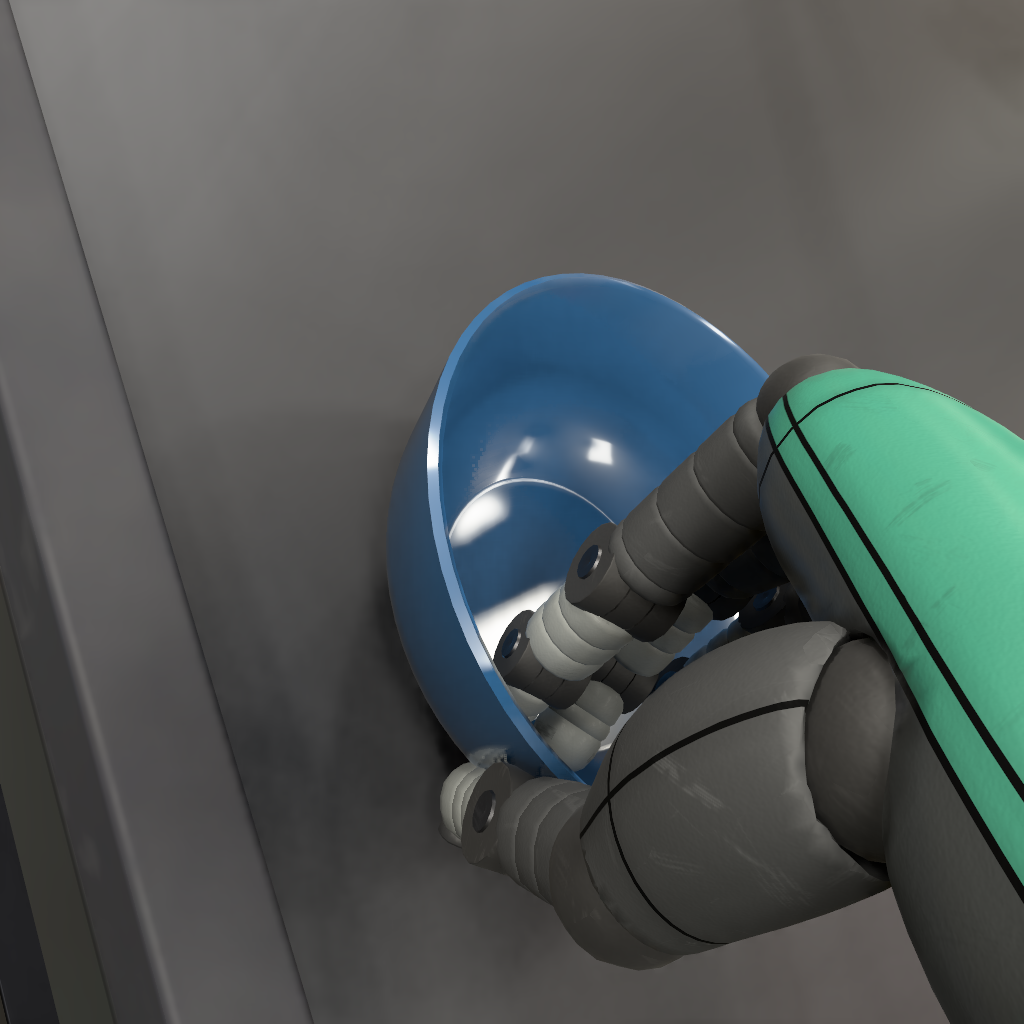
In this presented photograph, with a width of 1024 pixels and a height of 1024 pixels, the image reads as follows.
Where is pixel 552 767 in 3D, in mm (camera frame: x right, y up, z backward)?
(6, -40, -153)

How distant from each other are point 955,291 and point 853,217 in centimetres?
6.5

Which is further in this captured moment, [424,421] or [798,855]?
[424,421]

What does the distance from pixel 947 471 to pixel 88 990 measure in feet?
0.52

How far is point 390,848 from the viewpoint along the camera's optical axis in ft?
0.63

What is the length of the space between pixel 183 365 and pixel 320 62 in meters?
0.11

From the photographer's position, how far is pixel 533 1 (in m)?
0.33

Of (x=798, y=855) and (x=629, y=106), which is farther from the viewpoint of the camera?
(x=629, y=106)

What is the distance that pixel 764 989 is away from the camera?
0.23 meters

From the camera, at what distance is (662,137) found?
343 millimetres

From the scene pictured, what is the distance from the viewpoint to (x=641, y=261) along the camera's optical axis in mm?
309

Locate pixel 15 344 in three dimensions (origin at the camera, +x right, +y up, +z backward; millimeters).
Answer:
(-80, 27, -157)

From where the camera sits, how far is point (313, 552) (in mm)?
206

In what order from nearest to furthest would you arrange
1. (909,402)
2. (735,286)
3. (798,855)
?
(798,855)
(909,402)
(735,286)

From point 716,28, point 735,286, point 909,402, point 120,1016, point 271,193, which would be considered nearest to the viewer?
point 909,402

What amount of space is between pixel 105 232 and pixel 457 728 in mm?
129

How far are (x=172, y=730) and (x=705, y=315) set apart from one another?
0.23 m

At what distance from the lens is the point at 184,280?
21.4 cm

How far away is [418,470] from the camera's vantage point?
0.550 ft

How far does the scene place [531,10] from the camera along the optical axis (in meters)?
0.33

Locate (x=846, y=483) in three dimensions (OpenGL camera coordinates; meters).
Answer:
(0.038, 0.003, -0.110)

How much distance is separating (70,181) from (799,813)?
0.636 feet

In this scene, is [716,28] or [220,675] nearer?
[220,675]
